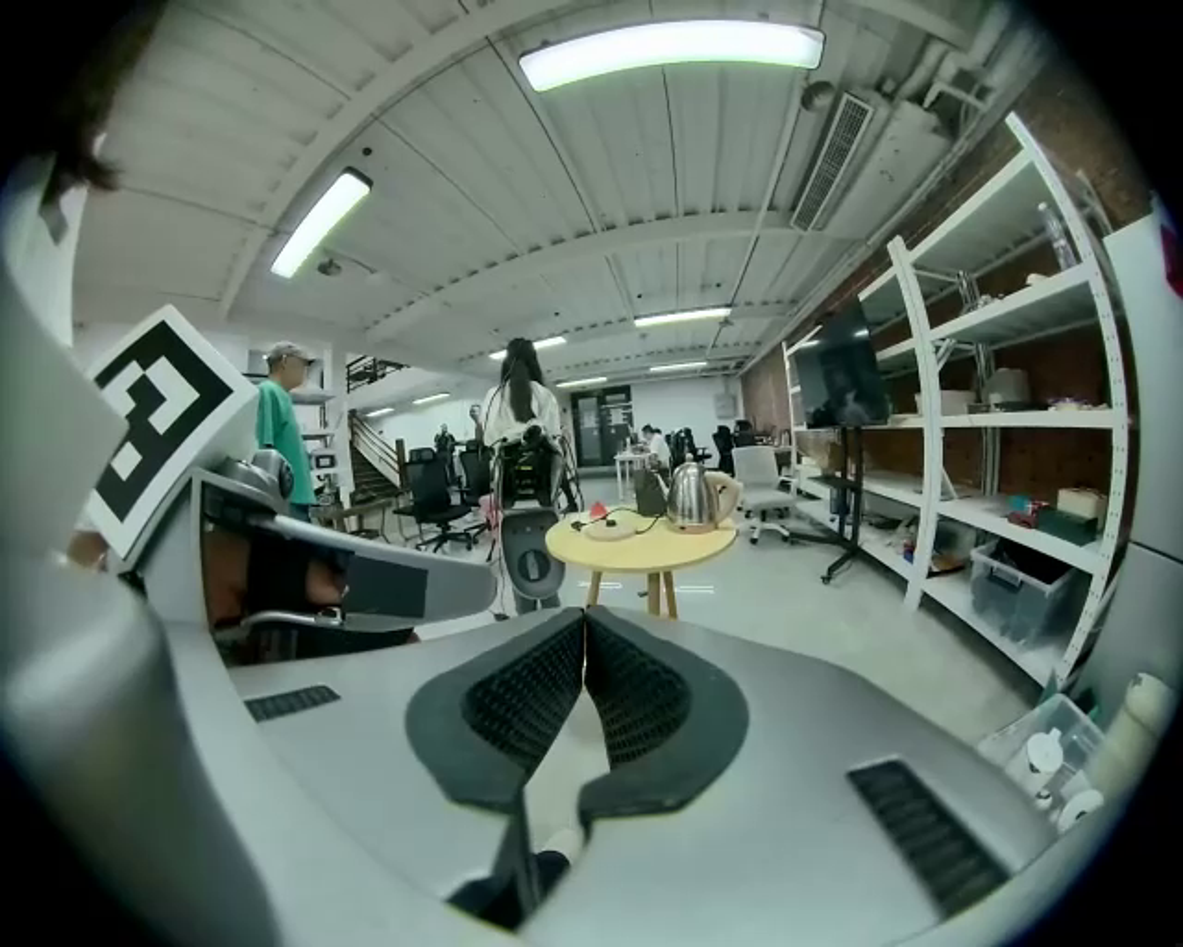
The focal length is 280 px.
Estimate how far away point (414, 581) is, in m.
0.092
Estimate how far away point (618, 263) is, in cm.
260.6
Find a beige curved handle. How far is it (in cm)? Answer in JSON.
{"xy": [716, 478], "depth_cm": 73.9}
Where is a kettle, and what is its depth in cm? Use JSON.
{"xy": [695, 507], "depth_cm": 75.4}
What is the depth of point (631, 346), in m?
4.945
